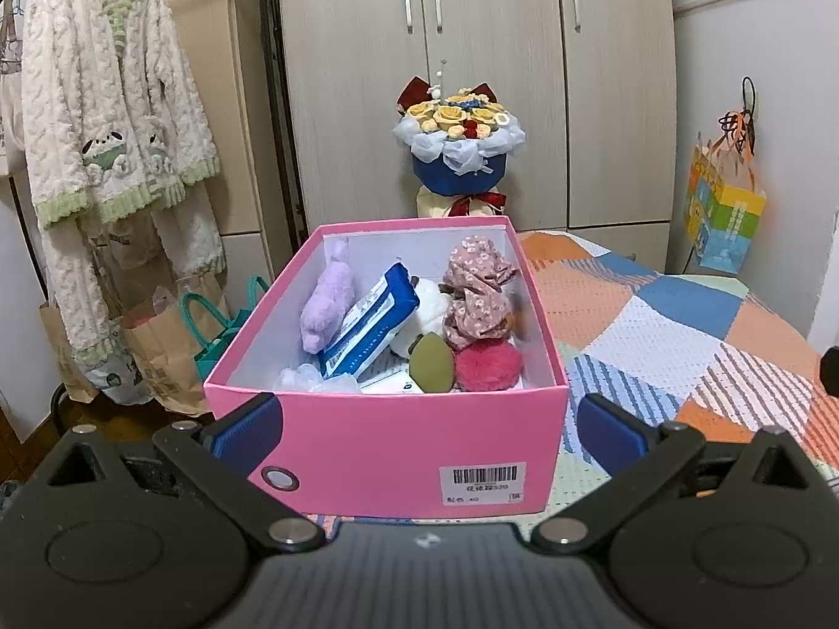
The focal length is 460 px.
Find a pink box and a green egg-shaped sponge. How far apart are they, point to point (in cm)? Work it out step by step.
Pink box: pixel (363, 455), depth ≈ 24.8 cm
Green egg-shaped sponge: pixel (431, 358), depth ≈ 38.1 cm
Difference in the image plane ≈ 5.5 cm
Depth difference = 38.1 − 24.8 = 13.3 cm
Straight-line distance = √(difference in the image plane² + depth difference²) = √(5.5² + 13.3²) = 14.4 cm
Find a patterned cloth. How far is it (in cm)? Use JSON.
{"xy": [692, 350], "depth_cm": 41.8}
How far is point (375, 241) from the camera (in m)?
0.488
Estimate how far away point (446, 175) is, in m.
0.900
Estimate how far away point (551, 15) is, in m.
0.981
